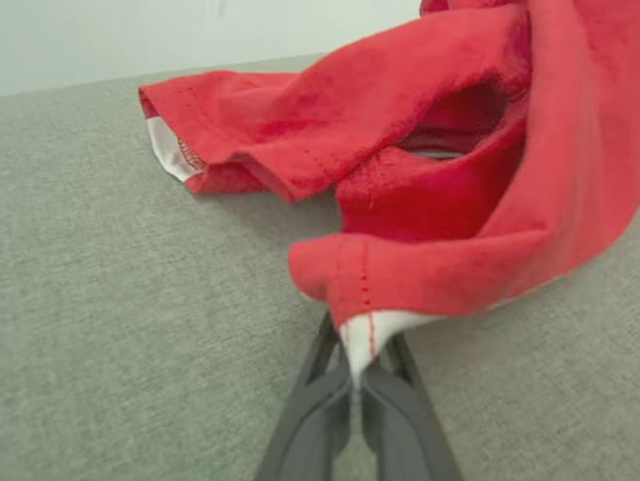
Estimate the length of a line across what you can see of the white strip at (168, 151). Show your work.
True size ≈ 2.9 cm
Opposite edges: (150, 118), (185, 180)
Size in pixels = √((185 − 150)² + (180 − 118)²) = 71 px
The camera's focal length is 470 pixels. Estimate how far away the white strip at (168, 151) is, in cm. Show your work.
Depth = focal length × true size / size in pixels = 470 × 2.9 / 71 = 19.2 cm
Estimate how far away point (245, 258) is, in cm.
16.2
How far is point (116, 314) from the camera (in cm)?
14.0
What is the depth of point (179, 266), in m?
0.156
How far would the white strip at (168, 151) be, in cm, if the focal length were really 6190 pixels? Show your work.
Depth = focal length × true size / size in pixels = 6190 × 2.9 / 71 = 252.8 cm
